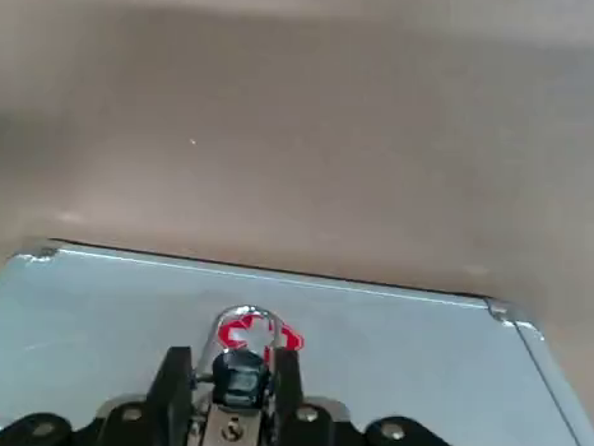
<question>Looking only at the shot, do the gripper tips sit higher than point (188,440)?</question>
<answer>yes</answer>
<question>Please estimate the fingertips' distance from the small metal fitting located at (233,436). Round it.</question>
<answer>roughly 2 centimeters</answer>
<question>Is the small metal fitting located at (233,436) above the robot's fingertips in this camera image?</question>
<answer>no</answer>
